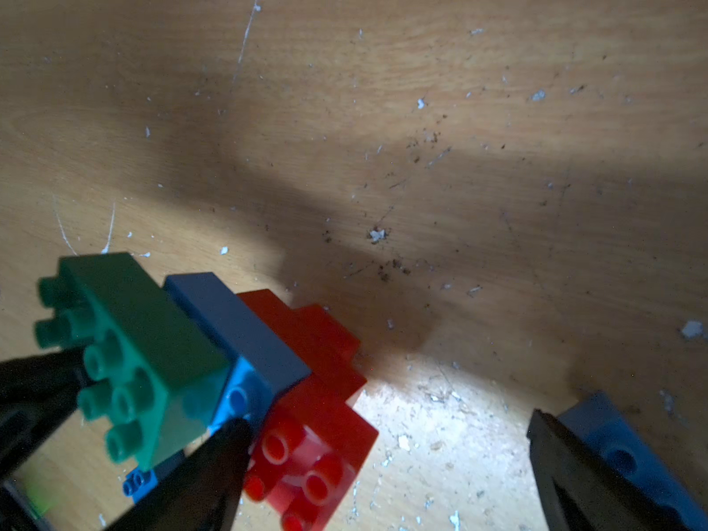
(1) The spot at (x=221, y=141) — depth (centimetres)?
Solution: 18.3 centimetres
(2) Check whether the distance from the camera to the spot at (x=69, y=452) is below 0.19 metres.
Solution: no
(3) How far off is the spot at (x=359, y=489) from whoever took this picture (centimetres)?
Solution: 14.6 centimetres
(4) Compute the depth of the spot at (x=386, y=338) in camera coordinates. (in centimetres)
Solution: 13.6 centimetres
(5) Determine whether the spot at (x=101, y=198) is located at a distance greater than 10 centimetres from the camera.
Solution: yes
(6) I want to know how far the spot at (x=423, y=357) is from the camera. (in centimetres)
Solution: 12.8 centimetres
